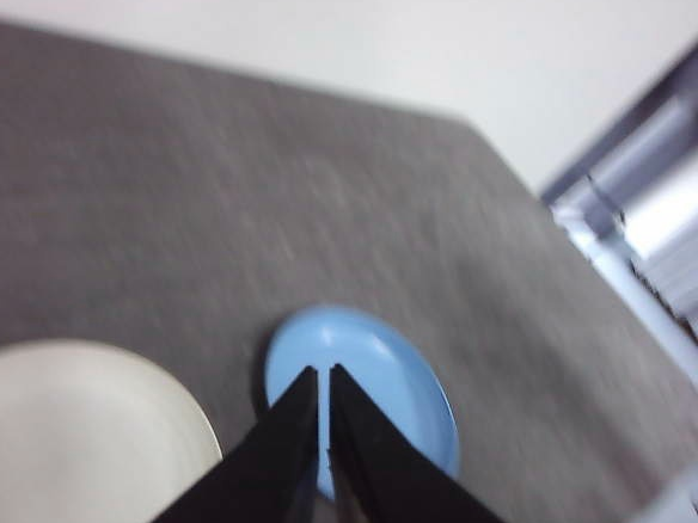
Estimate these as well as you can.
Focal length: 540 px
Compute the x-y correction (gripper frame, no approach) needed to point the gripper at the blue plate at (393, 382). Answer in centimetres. To center the blue plate at (393, 382) on the tool axis, the gripper moves 6.9 centimetres to the right and 24.6 centimetres down.
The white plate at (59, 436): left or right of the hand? Should be left.
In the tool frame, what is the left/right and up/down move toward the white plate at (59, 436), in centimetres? The gripper should go 17.9 centimetres to the left and 17.4 centimetres down.
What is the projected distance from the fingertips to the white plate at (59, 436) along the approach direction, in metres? The white plate at (59, 436): 0.195 metres.
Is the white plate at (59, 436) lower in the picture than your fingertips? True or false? True.
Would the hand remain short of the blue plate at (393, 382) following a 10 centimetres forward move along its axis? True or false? True.
